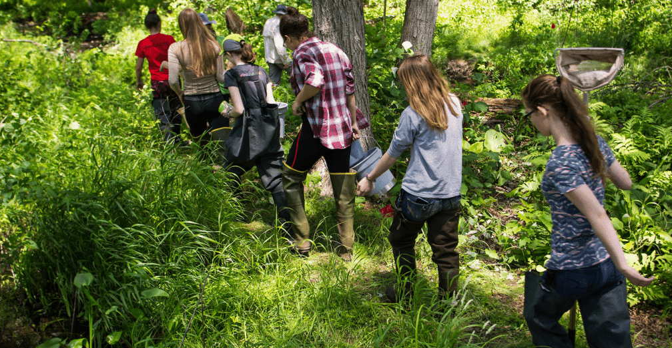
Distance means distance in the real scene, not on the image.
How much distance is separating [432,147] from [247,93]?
1839mm

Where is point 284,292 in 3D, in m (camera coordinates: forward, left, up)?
(3.14, 0.34, -0.80)

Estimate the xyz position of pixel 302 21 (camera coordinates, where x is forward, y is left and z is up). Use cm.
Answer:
(325, 23, 106)

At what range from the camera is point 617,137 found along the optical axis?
4260 mm

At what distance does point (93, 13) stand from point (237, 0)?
10.1 meters

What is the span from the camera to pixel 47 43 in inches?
391

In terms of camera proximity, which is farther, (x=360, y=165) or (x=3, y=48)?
(x=3, y=48)

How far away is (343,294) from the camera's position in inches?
121

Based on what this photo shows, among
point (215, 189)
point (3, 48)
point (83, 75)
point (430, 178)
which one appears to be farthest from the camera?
point (3, 48)

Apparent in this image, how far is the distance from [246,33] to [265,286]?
6.90 m

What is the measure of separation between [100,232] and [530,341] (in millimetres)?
2872

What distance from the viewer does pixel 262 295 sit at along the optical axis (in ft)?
10.1

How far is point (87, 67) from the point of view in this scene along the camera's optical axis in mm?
8789

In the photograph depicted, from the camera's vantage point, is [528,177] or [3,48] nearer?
[528,177]

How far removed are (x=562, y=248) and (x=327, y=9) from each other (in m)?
3.06

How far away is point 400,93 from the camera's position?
4.60 m

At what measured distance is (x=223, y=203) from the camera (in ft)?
13.0

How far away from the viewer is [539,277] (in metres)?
2.14

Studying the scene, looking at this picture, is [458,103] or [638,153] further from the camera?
[638,153]

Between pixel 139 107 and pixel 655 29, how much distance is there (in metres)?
9.09

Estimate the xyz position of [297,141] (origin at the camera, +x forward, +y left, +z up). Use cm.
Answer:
(347, 29, 24)

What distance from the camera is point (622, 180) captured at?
2.10 meters

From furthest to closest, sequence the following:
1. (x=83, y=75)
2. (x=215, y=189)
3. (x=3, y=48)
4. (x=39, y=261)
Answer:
(x=3, y=48)
(x=83, y=75)
(x=215, y=189)
(x=39, y=261)
